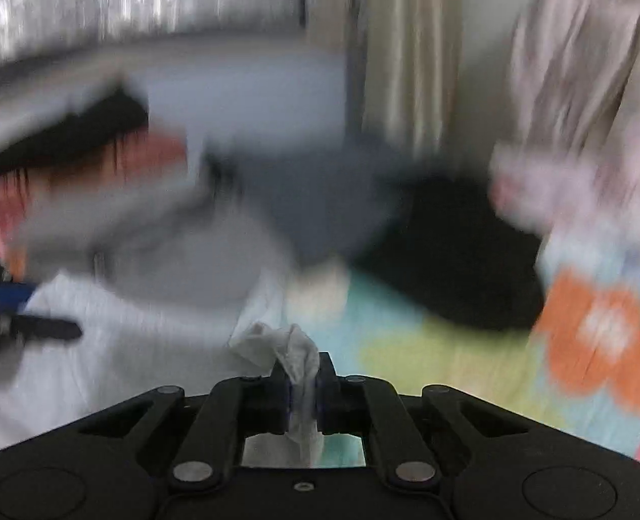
Question: Please tell me the depth of the surface at (x=589, y=389) as seen from the camera. Report lengths in centimetres.
Answer: 16.8 centimetres

Question: Please tell me the depth of the surface at (x=389, y=243) as seen from the camera. Report lengths in centimetres.
Answer: 26.5 centimetres

Question: Please tell me the depth of the surface at (x=581, y=230) as seen from the camera. Report lengths in centimetres.
Answer: 28.1 centimetres

Question: Please tell me the depth of the surface at (x=364, y=349) as seen from the camera. Report lengths in centimetres.
Answer: 20.3 centimetres

